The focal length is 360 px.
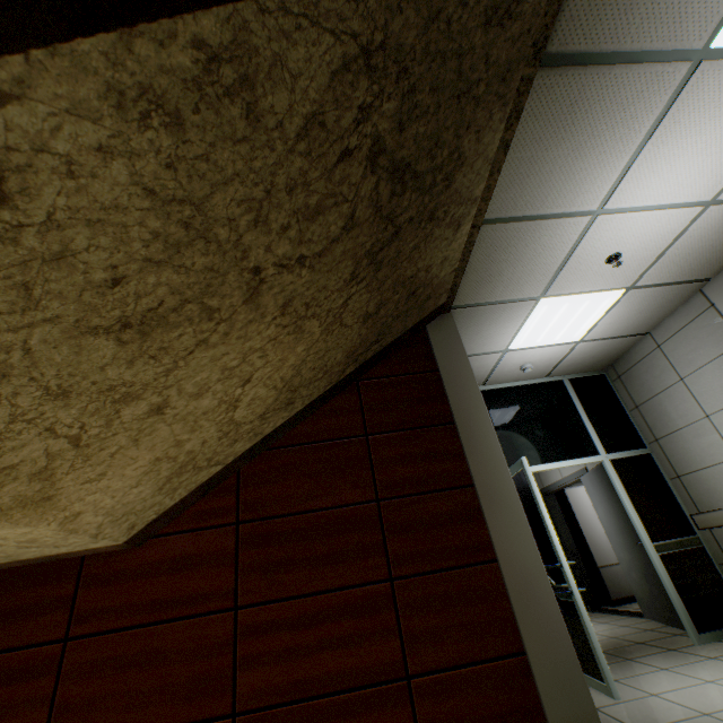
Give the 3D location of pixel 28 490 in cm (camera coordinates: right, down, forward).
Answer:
(-135, 53, 147)

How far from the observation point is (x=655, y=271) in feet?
11.9

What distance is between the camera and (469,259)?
3072 millimetres

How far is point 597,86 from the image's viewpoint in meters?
2.05

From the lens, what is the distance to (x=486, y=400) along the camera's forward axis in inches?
208

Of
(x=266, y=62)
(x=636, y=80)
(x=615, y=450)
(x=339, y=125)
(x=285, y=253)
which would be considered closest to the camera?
(x=266, y=62)

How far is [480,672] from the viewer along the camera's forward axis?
215 cm

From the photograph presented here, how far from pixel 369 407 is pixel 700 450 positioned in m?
4.18

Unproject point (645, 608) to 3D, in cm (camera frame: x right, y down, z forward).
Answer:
(404, 351, 514)

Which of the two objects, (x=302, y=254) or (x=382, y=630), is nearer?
(x=302, y=254)

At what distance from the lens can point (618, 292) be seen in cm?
384

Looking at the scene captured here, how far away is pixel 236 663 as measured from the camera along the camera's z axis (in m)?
2.14

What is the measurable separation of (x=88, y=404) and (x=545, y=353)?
15.9ft

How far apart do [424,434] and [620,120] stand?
2.45 meters

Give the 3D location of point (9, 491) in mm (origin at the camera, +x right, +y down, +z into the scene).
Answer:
(-1370, 508, 1407)

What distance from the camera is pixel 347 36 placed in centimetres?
113

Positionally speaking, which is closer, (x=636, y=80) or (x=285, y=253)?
(x=285, y=253)

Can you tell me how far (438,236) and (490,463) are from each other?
1.72m

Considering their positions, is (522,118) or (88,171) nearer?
(88,171)

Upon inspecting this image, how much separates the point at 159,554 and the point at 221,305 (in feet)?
6.36

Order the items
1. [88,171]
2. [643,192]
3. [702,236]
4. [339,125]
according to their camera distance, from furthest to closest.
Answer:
[702,236] > [643,192] > [339,125] > [88,171]

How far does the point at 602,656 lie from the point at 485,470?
197 centimetres

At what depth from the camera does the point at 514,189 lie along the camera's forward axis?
255 cm
